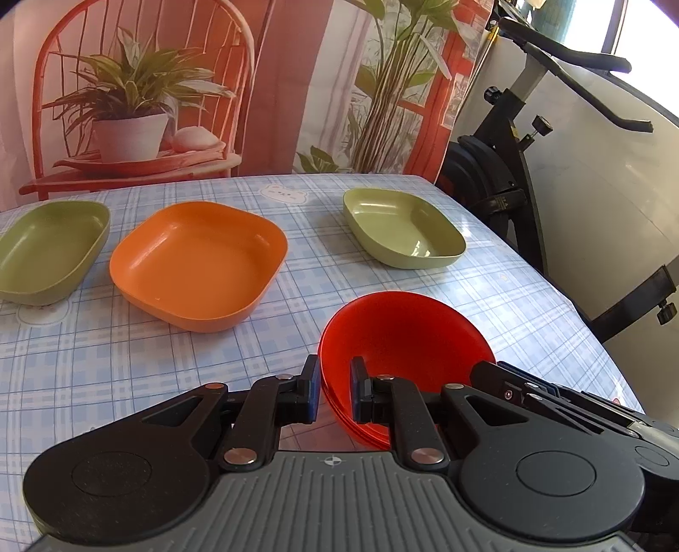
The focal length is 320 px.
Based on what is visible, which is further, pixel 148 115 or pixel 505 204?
pixel 505 204

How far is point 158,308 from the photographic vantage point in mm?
201

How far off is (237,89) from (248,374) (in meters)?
0.495

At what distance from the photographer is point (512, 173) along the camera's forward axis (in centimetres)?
69.4

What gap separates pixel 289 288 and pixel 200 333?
0.095 meters

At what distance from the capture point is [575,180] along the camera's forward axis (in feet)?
2.446

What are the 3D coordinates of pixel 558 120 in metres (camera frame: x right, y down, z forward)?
(0.738, -0.545, 0.737)

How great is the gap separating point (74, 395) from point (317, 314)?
0.216 meters

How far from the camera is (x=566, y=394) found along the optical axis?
138mm

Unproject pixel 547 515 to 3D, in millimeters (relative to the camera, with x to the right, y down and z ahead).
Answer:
(37, 40, 35)

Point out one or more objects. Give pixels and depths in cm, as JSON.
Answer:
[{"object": "red round bowls", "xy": [403, 335], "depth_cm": 21.8}, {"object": "blue checked tablecloth", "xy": [127, 361], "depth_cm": 19.9}]

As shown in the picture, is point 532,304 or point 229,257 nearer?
point 229,257

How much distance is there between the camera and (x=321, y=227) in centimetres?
38.0

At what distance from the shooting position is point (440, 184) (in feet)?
2.963

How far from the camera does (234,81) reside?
17.88 inches

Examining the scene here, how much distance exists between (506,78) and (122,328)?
4.242 ft

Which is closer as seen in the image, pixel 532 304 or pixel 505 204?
pixel 532 304

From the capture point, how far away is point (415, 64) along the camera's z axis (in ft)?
1.794
